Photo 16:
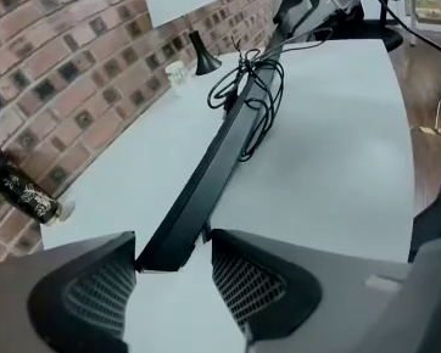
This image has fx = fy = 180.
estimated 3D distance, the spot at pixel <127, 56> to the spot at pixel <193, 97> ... 23.7 cm
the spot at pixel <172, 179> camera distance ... 29.9 cm
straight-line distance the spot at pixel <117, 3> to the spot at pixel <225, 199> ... 59.6 cm
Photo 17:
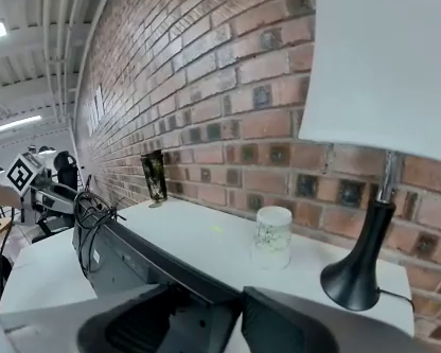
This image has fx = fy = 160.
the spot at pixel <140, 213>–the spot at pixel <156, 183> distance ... 12.8 cm
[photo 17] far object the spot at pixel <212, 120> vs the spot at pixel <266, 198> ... the spot at pixel <212, 120>
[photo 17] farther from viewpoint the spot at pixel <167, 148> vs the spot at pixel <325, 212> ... the spot at pixel <167, 148>
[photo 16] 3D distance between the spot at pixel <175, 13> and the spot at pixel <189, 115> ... 26.9 cm
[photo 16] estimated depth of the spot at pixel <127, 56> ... 41.3 cm
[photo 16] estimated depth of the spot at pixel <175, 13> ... 34.0 cm
